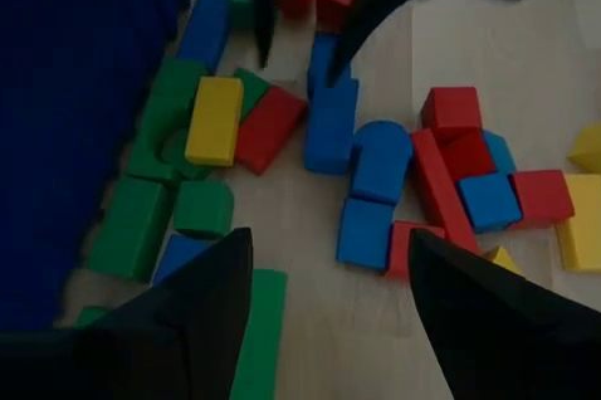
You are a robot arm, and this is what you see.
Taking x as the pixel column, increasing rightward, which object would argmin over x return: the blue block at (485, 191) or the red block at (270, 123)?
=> the red block
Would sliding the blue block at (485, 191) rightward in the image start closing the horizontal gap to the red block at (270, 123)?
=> no
